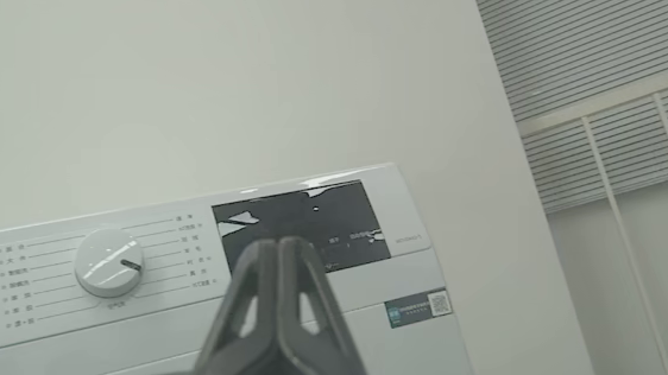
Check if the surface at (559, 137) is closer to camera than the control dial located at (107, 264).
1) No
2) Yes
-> 1) No
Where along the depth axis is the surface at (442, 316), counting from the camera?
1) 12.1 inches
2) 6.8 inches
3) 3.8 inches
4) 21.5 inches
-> 4) 21.5 inches
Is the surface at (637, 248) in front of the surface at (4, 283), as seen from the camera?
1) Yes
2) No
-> 2) No
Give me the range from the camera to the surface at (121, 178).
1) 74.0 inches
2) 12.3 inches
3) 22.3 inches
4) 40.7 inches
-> 4) 40.7 inches
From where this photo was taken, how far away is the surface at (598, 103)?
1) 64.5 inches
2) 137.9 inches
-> 1) 64.5 inches
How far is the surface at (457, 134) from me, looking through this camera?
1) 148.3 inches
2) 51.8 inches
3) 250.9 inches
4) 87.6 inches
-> 2) 51.8 inches
